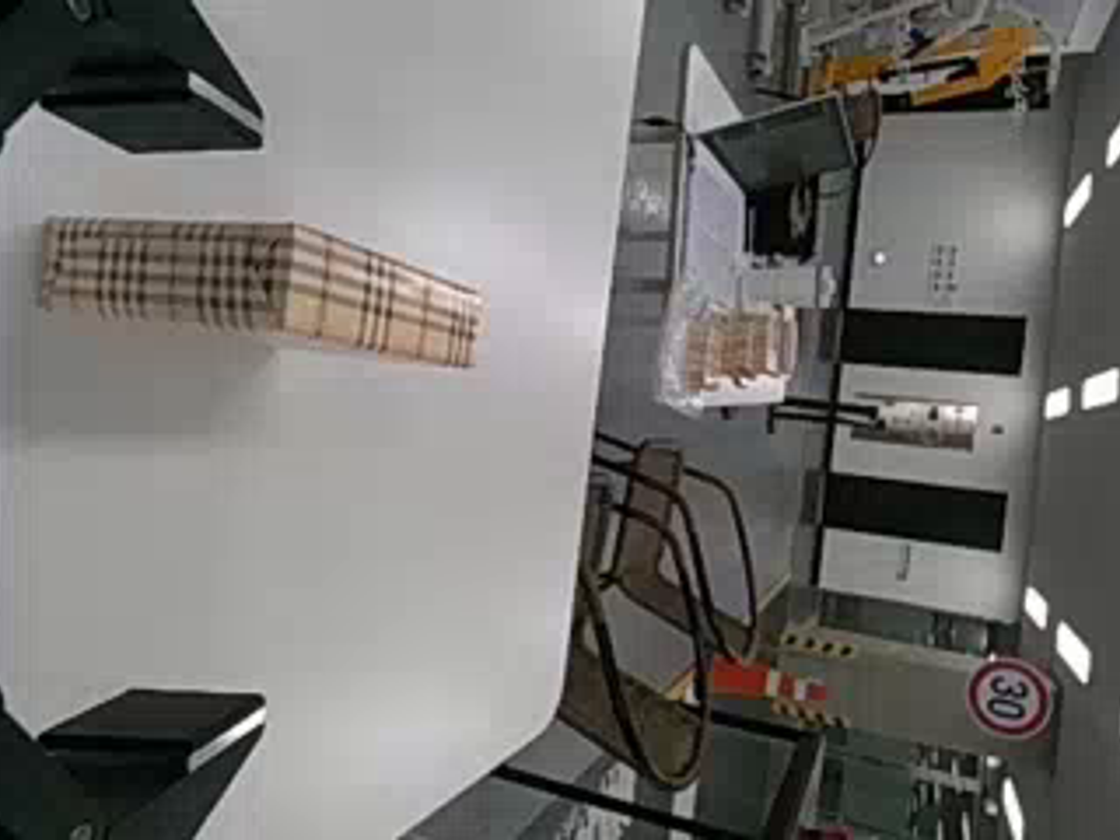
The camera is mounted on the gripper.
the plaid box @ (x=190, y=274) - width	0.031 m
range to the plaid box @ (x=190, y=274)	0.221 m
